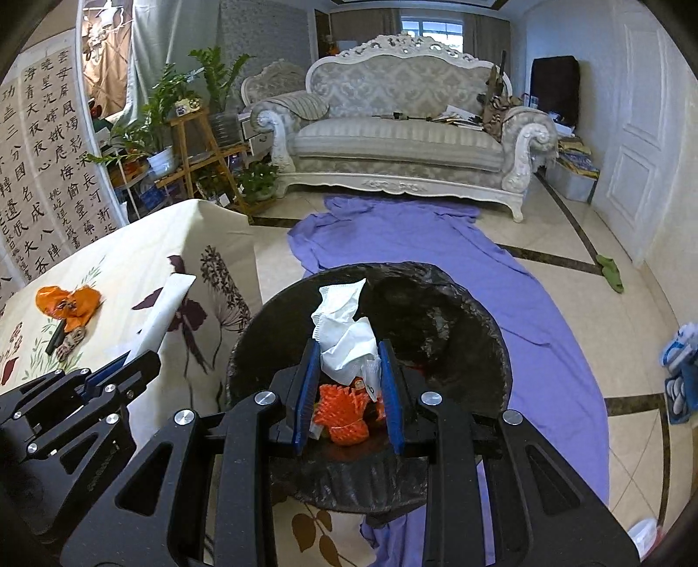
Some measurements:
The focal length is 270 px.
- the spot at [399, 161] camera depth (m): 1.4
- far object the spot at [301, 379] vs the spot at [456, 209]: spot at [456, 209]
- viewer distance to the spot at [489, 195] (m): 1.4
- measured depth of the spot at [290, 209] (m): 1.6
